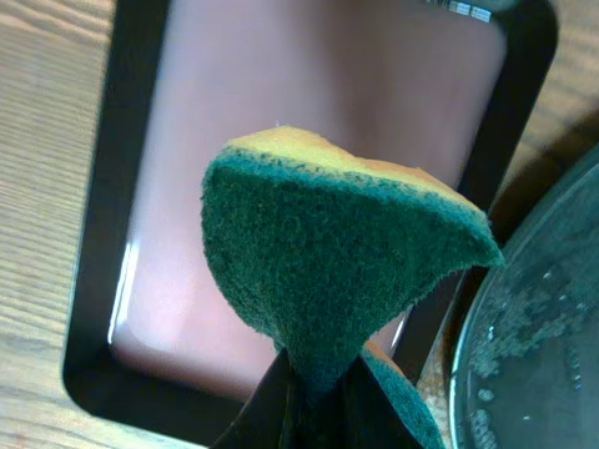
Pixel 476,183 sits 207 millimetres from the camera.
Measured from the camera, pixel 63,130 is 234 millimetres away.
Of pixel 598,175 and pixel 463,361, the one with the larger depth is pixel 463,361.
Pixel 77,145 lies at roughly 235 millimetres from the camera.
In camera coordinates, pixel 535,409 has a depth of 248 millimetres.
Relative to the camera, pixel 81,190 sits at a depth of 242 millimetres.
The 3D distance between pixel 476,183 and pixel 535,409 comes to 157 millimetres.
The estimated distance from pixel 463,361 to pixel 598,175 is 130 millimetres.
